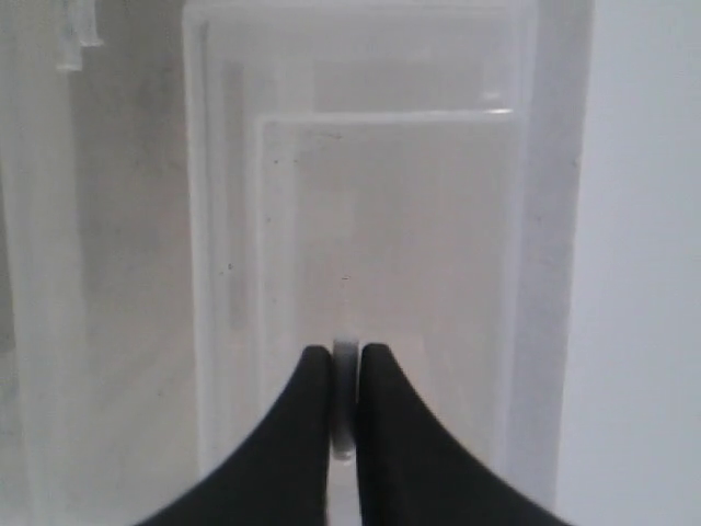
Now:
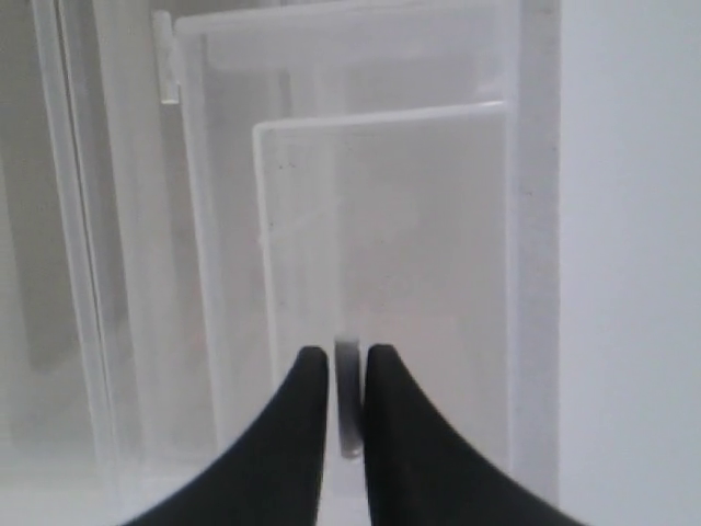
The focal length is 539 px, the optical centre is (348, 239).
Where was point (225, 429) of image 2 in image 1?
[126, 491]
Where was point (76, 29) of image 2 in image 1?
out of view
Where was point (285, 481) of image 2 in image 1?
on the gripper
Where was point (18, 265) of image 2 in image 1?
out of view
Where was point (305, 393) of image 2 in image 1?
on the gripper
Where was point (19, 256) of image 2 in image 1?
out of view
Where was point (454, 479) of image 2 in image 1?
on the gripper
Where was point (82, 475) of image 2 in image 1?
out of view
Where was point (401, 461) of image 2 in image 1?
on the gripper
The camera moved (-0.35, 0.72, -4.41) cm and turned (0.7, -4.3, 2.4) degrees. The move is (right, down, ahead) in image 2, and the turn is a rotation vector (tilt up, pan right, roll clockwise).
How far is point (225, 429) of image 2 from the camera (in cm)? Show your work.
Same point in image 1: (126, 491)
Lens distortion: small
With the camera's turn undone = (126, 491) rotated by (-0.7, 4.3, -2.4) degrees = (181, 500)
Parallax in y = 500 - 429 = 71 px
Pixels from centre = 500 - 239 = 261 px
Depth = (focal length * move down - pixels from centre * move ahead) / parallax = (539 * 0.72 - 261 * (-4.41)) / 71 = (388.08 - (-1151.01)) / 71 = 1539.09 / 71 = 21.7 cm
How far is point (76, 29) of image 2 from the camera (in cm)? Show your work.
Same point in image 1: out of view, so can't triangulate
Estimated depth ≈ 18.9 cm
